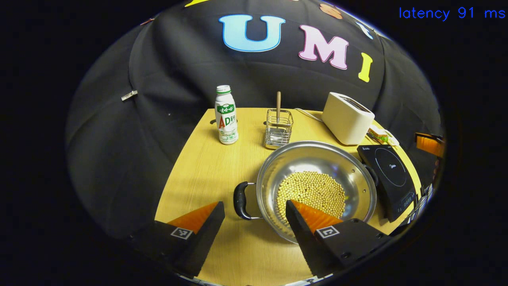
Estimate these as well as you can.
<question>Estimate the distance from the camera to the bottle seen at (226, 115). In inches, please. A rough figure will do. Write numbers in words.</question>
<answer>Thirteen inches</answer>
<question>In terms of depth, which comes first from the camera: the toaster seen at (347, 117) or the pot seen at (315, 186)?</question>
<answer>The pot</answer>
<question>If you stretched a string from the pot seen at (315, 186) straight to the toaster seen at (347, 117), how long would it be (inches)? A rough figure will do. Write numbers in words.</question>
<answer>Twelve inches</answer>
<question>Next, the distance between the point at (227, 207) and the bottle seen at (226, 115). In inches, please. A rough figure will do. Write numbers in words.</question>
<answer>Ten inches</answer>
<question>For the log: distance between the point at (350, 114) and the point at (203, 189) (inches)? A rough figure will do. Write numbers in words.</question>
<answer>Twenty inches</answer>
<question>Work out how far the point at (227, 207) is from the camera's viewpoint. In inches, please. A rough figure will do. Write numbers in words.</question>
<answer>Nine inches</answer>
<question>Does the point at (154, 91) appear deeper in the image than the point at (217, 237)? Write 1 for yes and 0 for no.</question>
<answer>1</answer>
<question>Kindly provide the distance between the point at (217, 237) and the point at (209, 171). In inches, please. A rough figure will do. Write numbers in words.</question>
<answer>Seven inches</answer>
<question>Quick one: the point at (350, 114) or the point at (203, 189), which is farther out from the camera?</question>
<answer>The point at (350, 114)</answer>
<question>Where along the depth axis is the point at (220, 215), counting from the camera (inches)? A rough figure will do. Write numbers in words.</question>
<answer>Five inches</answer>
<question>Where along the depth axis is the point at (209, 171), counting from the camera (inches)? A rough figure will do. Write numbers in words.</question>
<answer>Twelve inches</answer>
